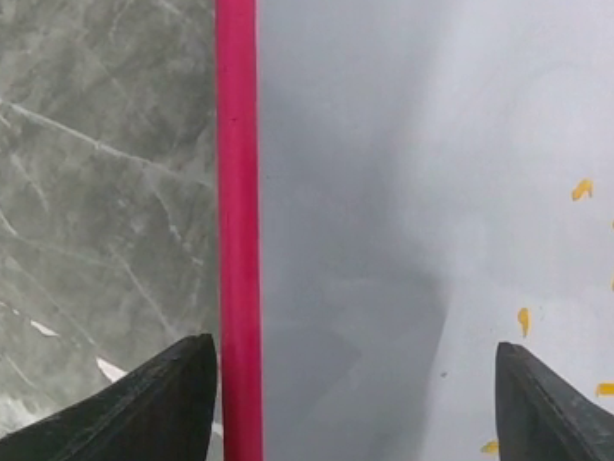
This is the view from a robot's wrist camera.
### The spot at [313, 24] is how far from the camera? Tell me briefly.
Close to 15.6 centimetres.

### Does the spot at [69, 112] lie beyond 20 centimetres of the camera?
yep

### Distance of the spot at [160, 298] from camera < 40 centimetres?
yep

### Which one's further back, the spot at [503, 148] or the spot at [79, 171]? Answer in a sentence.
It's the spot at [79, 171].

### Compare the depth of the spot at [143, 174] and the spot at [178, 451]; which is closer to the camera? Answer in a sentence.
The spot at [178, 451] sits closer.

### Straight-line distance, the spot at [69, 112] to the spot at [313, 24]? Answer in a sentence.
I'd say 18.3 centimetres.

